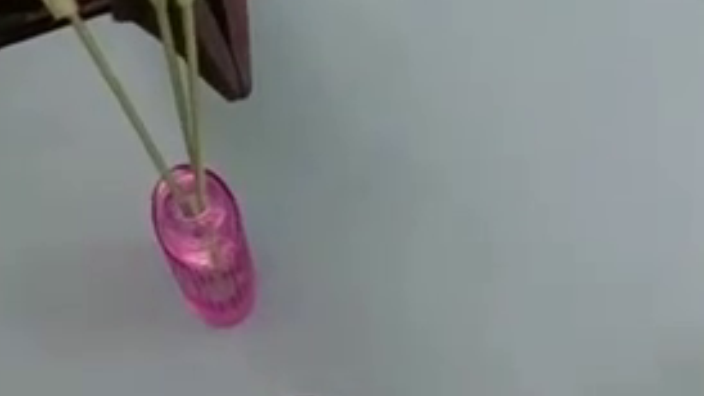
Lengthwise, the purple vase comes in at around 9.1 centimetres.
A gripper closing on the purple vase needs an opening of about 3.9 centimetres.
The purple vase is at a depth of 41.8 centimetres.
